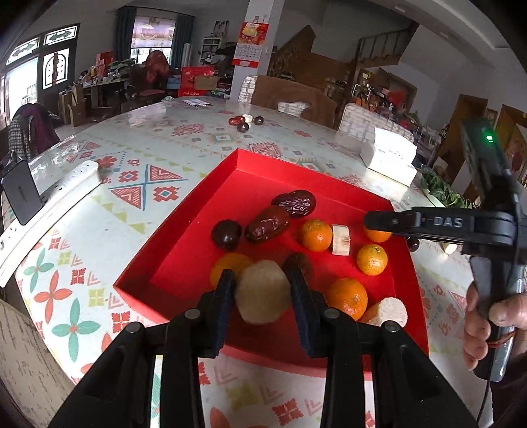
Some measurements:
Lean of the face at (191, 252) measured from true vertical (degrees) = 90 degrees
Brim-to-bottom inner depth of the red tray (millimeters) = 30 millimetres
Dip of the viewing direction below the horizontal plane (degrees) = 40 degrees
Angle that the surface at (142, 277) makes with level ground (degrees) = 87 degrees
